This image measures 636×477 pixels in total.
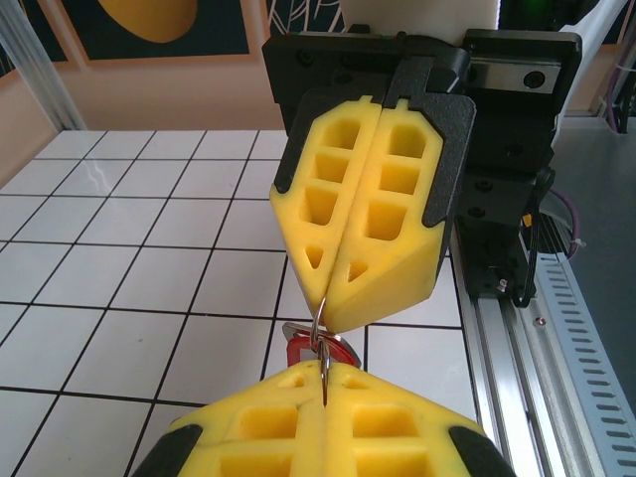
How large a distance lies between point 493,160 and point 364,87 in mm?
59

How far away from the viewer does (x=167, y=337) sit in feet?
1.389

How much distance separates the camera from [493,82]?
0.131 m

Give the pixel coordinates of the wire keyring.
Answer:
(318, 332)

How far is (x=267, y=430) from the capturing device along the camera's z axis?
7.4 centimetres

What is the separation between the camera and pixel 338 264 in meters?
0.105

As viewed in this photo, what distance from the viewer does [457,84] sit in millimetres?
116

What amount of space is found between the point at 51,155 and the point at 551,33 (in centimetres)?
80.5

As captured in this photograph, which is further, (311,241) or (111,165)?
(111,165)

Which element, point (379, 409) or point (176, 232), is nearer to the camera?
point (379, 409)

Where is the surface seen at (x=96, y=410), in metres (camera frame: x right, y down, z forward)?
(-0.210, 0.163, 0.372)

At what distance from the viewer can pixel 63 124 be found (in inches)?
31.42

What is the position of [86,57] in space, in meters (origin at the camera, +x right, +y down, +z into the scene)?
(-0.425, -0.340, 0.721)

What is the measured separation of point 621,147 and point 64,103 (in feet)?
3.287

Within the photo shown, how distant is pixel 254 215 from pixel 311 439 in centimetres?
50.3

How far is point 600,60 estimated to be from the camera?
618 millimetres

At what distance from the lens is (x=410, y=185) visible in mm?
111

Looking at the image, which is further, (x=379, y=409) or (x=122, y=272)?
(x=122, y=272)
